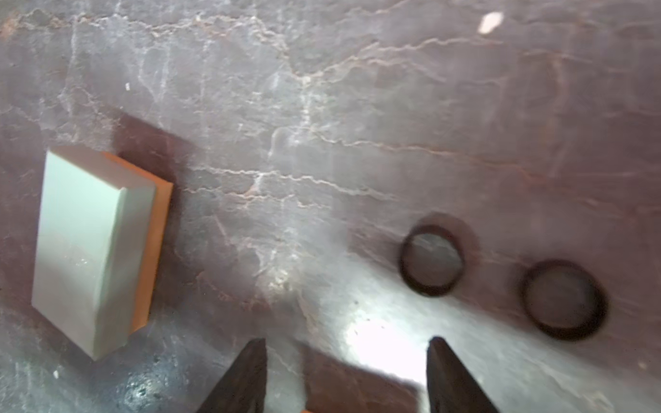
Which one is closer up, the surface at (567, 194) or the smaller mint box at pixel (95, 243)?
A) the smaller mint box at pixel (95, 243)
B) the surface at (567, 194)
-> B) the surface at (567, 194)
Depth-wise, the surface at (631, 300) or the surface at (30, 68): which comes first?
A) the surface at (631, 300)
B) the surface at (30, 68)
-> A) the surface at (631, 300)
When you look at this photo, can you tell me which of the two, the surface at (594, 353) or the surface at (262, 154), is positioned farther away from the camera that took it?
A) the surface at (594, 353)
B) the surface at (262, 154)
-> B) the surface at (262, 154)
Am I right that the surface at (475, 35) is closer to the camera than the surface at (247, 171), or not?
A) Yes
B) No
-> A) Yes
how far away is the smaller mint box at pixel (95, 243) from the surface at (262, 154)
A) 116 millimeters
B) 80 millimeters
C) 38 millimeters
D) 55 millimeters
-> B) 80 millimeters
